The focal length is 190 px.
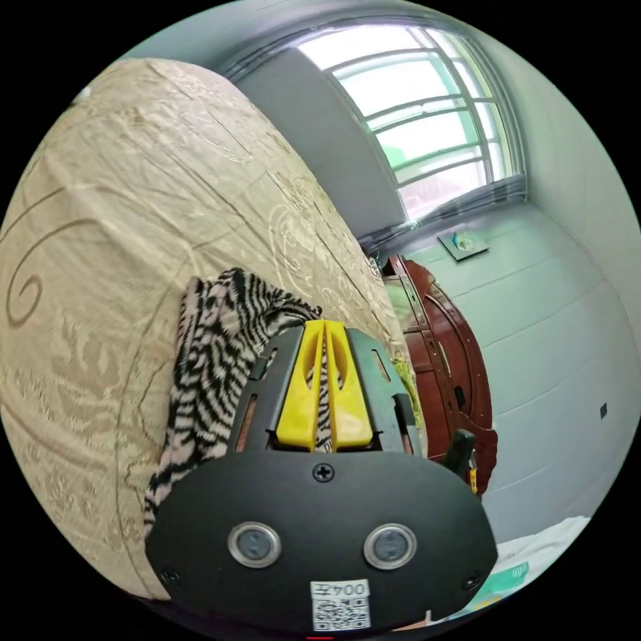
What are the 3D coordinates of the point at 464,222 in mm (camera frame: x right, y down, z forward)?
(2080, -1538, 2072)

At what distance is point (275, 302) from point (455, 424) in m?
1.513

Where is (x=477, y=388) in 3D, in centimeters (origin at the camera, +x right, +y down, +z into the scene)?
(130.2, 51.9, 123.9)

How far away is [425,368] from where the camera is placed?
139.8cm

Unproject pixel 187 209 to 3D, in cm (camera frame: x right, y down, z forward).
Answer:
(-21.9, -18.8, 22.2)

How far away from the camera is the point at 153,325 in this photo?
0.497 ft

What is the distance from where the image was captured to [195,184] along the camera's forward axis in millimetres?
242

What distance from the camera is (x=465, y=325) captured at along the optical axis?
1.539 metres

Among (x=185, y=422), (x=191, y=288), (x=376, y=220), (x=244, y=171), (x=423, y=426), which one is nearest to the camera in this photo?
(x=185, y=422)

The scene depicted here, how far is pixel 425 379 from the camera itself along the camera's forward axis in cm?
133.9

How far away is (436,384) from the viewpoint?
1295 millimetres

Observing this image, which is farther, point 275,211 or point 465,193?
point 465,193

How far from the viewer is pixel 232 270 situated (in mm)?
249

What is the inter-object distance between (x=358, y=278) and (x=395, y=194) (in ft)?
5.879

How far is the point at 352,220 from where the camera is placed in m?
2.299

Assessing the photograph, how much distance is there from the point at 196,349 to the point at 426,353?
1665 mm

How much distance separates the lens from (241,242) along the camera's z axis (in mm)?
326

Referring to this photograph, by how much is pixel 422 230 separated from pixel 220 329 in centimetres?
295.1

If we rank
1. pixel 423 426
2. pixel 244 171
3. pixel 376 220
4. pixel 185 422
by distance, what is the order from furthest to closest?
pixel 376 220 → pixel 423 426 → pixel 244 171 → pixel 185 422

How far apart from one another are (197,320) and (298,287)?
1.005 feet

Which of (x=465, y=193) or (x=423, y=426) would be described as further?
(x=465, y=193)

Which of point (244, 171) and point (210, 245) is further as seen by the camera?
point (244, 171)

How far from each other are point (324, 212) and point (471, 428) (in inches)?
73.96
